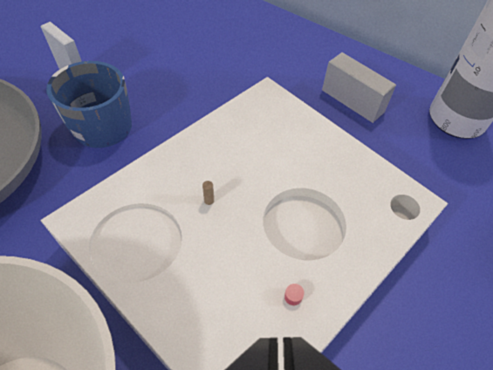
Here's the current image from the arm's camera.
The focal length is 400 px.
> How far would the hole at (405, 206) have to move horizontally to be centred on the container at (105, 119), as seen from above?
approx. 24.5 cm
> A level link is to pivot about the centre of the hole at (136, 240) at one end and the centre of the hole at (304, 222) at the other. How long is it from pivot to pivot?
approx. 10.4 cm
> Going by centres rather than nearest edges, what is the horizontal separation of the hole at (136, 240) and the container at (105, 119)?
approx. 13.5 cm
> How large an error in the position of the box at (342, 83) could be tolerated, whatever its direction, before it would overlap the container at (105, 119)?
approx. 17.0 cm
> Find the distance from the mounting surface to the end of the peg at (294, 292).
approx. 0.7 cm
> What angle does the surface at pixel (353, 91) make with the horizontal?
approx. 90 deg
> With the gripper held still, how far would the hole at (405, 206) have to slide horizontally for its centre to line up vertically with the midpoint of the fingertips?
approx. 15.3 cm
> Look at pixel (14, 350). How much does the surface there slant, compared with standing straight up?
approx. 33 deg
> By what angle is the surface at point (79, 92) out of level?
approx. 85 deg
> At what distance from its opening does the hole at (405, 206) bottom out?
approx. 1.4 cm
